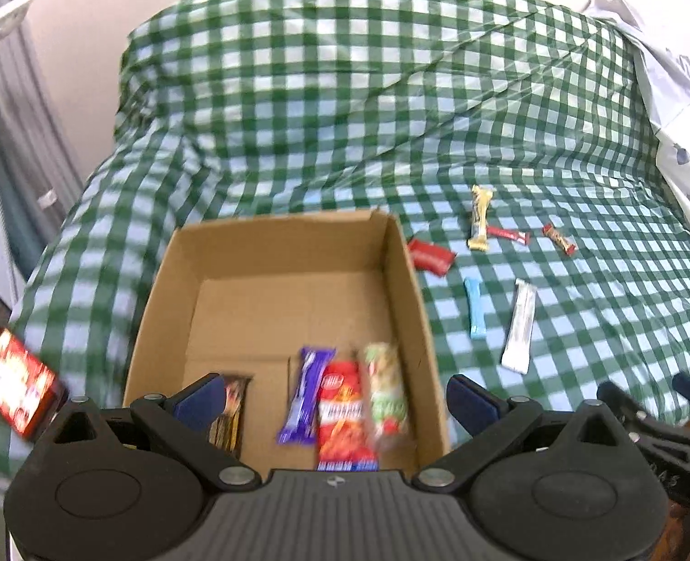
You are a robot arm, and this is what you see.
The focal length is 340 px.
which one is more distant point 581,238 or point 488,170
point 488,170
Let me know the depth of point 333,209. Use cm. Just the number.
62.3
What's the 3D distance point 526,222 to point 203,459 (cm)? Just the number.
66.5
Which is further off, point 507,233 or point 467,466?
point 507,233
